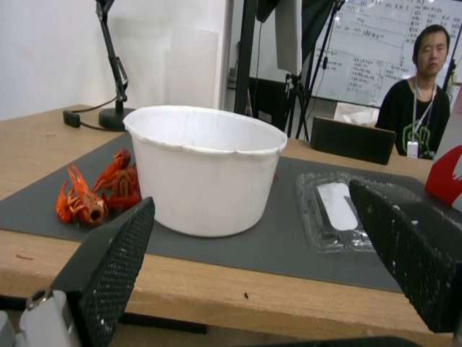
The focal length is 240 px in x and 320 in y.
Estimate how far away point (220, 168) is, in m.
0.25
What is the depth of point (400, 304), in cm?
24.0
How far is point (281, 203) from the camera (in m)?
0.40
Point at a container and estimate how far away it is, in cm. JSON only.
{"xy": [207, 162], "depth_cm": 24.5}
